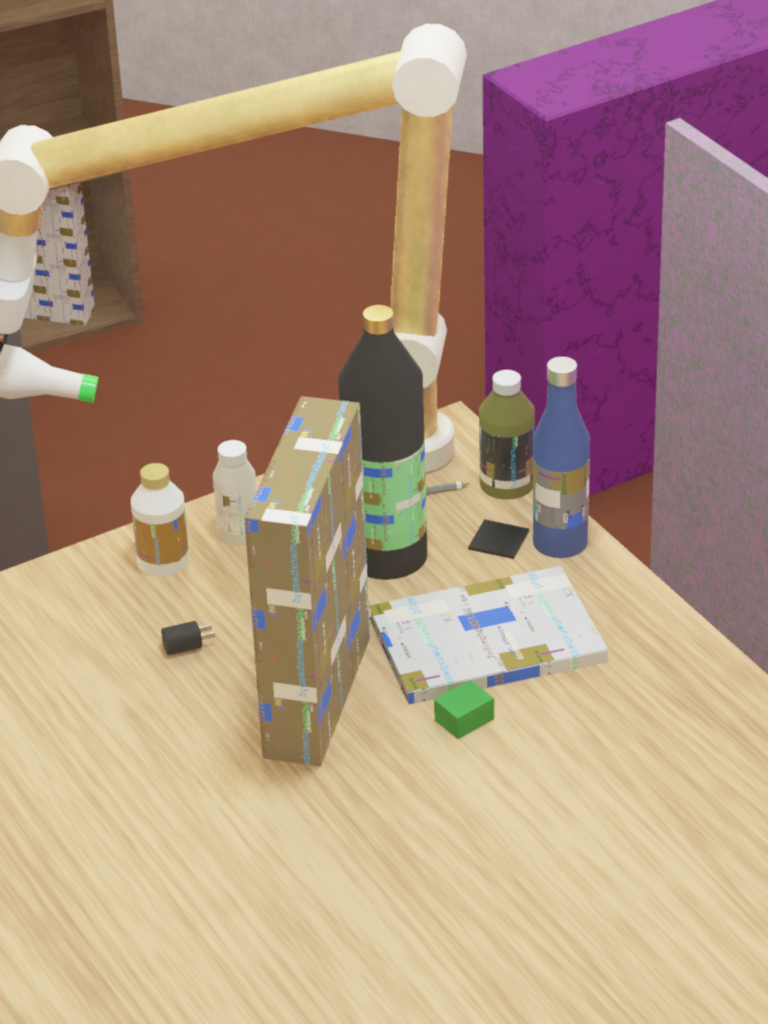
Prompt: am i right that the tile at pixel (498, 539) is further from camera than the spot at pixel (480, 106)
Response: no

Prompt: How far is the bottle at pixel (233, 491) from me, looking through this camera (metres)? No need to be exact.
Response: 3.0 meters

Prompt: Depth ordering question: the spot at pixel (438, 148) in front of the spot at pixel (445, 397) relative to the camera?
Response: yes

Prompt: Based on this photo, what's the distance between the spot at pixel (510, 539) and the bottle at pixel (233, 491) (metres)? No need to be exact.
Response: 0.3 meters

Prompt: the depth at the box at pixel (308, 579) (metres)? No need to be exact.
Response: 2.6 meters

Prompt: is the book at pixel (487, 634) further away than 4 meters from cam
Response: no

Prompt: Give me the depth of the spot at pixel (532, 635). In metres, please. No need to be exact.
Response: 2.8 meters

